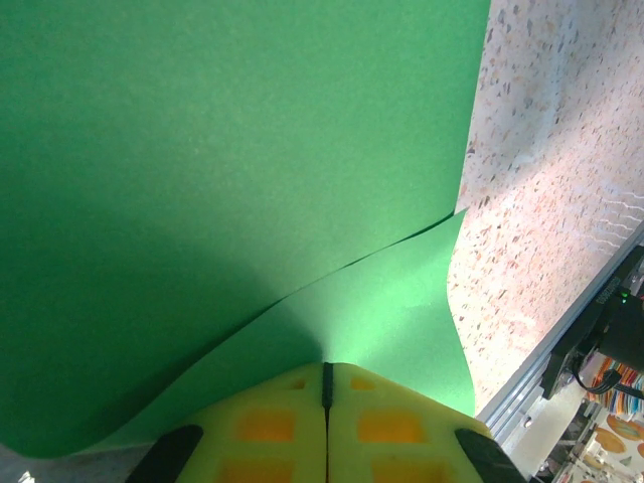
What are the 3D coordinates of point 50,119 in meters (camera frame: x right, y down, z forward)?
(-0.028, -0.013, 0.040)

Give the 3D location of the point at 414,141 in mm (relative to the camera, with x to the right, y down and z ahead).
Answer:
(19, -21, 81)

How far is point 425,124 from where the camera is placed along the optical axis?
0.268ft

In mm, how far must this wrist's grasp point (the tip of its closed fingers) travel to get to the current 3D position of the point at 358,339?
13

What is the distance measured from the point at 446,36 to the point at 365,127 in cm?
2.6

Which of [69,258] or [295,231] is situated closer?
[69,258]

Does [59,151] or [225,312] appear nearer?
[59,151]

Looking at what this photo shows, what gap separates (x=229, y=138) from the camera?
5.4 cm

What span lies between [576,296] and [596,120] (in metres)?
0.174

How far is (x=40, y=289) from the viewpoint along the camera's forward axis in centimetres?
4.6

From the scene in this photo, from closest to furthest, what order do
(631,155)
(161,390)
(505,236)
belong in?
(161,390) < (505,236) < (631,155)

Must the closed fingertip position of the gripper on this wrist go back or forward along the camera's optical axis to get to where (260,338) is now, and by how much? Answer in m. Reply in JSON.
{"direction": "back", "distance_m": 0.020}

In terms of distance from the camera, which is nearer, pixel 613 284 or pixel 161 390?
pixel 161 390

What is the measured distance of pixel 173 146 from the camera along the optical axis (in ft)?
0.162

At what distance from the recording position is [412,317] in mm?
112

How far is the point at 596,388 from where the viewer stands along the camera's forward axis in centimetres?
36.5

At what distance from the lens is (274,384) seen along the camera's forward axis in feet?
0.253

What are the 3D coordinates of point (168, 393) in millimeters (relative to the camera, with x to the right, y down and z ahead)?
(-24, 24, 62)

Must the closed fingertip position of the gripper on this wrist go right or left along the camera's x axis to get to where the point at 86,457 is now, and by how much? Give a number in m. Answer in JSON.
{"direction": "left", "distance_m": 0.037}

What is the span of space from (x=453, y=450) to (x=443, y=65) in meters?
0.069

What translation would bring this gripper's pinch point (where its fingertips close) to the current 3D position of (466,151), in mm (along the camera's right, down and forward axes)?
(36, -57, 6)

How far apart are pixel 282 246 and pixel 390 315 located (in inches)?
1.86

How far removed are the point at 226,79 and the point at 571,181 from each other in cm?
16.9

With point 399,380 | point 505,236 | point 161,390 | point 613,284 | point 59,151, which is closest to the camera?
point 59,151

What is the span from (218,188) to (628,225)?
377 mm

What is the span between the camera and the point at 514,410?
0.980ft

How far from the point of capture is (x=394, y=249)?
9.2 centimetres
